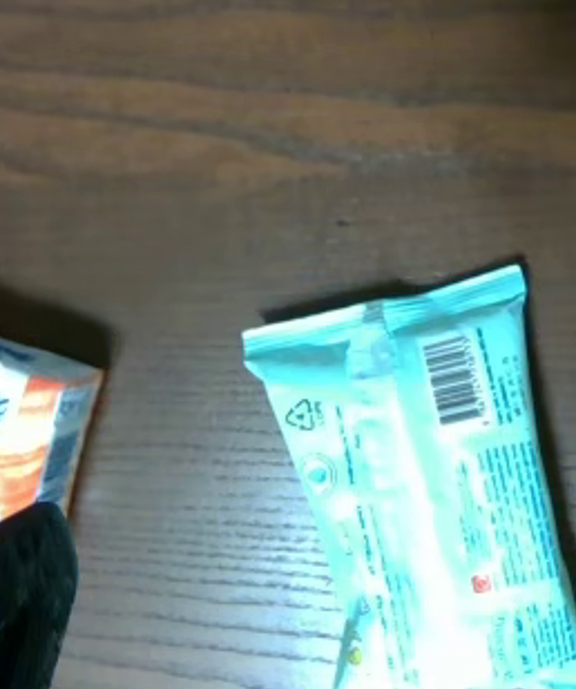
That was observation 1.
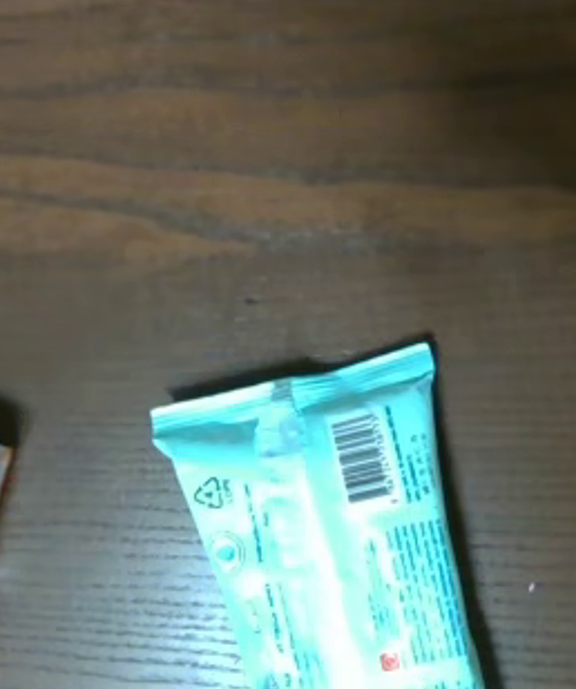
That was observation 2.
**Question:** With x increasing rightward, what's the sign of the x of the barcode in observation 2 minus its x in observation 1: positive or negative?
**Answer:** negative

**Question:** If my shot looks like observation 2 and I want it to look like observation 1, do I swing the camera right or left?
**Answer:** left

